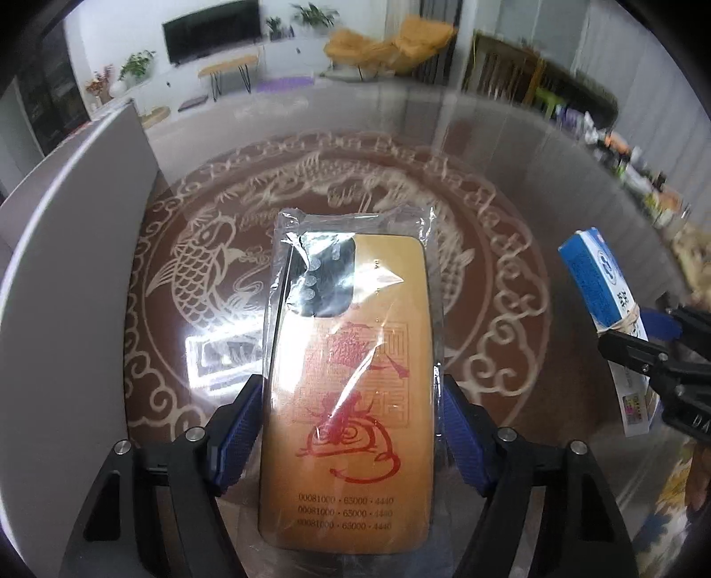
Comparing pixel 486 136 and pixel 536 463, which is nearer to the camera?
pixel 536 463

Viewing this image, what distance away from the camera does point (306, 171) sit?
0.679 ft

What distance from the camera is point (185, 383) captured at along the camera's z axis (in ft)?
0.41

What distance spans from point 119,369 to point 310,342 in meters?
0.13

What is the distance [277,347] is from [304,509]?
71 millimetres

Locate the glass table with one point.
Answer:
(511, 187)

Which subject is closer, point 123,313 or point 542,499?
point 542,499

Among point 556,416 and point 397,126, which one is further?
point 397,126

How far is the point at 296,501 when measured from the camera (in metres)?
0.09

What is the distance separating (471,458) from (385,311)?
7.4cm

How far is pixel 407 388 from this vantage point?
0.11 m

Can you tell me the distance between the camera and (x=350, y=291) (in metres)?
0.13

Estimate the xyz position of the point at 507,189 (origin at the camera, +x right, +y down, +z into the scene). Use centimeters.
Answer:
(15.4, -11.5, 21.4)

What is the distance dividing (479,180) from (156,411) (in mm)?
303

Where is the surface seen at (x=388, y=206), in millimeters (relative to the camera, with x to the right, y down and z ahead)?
(29, -74, 188)

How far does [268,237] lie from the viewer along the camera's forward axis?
0.17m

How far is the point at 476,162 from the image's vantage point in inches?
9.10

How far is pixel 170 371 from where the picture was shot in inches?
4.99
